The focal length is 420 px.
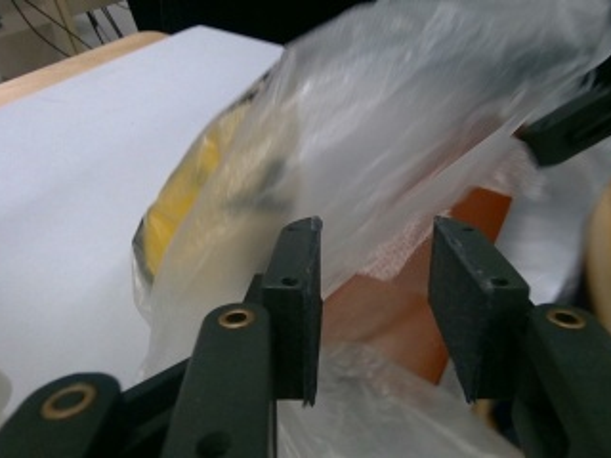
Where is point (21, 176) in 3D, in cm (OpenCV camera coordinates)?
(-18.9, -3.5, 29.0)

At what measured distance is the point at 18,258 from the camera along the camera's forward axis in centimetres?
23.7

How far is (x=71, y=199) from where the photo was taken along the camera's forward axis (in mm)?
272

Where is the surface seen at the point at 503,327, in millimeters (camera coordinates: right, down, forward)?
(34, 17, 69)

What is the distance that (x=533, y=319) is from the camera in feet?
0.210

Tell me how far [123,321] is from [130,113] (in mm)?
206

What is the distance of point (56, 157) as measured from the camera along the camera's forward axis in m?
0.305

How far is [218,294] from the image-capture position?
0.149 metres

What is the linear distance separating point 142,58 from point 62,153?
6.66 inches

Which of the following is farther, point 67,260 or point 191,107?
point 191,107

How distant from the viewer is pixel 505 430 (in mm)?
127

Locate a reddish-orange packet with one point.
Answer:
(388, 308)

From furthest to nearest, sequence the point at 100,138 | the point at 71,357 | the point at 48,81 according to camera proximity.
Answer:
the point at 48,81 > the point at 100,138 > the point at 71,357

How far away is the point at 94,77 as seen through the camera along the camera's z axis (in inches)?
15.65

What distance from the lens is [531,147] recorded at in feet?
0.586

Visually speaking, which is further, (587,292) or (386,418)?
(386,418)

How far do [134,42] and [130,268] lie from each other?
380 mm

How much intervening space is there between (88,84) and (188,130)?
0.132 meters
